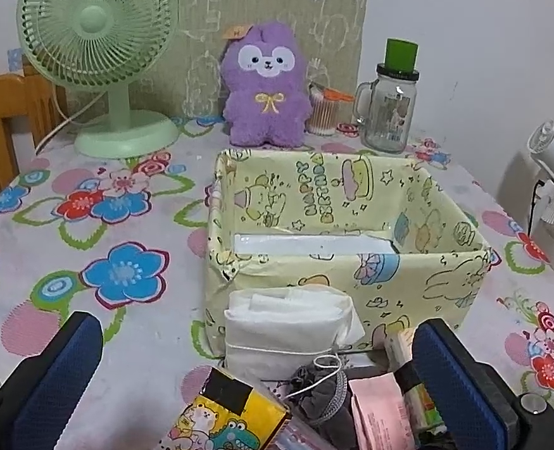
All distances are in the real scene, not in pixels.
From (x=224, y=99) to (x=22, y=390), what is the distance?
680 millimetres

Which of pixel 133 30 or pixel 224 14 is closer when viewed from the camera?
pixel 133 30

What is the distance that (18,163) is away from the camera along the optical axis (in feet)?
2.244

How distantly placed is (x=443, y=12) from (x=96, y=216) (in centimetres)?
70.6

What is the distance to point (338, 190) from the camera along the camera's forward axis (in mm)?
367

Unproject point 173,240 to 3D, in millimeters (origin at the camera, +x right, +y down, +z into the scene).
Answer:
(-105, 17, 385)

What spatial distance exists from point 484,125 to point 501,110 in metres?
0.057

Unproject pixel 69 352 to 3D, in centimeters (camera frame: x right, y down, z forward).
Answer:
(-5.2, 3.3, 8.6)

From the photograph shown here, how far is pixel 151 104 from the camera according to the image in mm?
674

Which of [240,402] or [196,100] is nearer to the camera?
[240,402]

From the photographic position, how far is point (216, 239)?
233 millimetres

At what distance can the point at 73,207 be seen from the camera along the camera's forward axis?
16.32 inches

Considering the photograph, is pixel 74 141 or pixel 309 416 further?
pixel 74 141

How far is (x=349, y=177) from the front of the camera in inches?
14.23

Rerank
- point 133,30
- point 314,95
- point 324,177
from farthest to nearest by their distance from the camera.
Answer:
point 314,95, point 133,30, point 324,177

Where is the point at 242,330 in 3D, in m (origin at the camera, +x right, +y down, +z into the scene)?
(-0.019, 0.059, 0.211)

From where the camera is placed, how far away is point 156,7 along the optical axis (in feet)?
1.345

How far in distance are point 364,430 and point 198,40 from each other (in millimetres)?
639

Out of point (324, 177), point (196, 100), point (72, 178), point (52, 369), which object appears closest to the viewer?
point (52, 369)

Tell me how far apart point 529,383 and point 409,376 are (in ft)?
0.445

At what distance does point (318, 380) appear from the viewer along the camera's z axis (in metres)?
0.223

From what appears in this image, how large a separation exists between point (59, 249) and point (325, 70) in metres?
0.549

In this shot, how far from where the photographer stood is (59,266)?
331 millimetres
